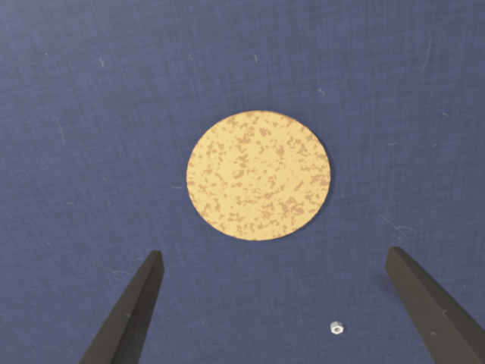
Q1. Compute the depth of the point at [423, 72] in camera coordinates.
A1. Around 7.1 inches.

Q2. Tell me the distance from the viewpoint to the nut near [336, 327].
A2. Around 10.9 inches.

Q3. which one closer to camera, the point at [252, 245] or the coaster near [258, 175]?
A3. The coaster near [258, 175].

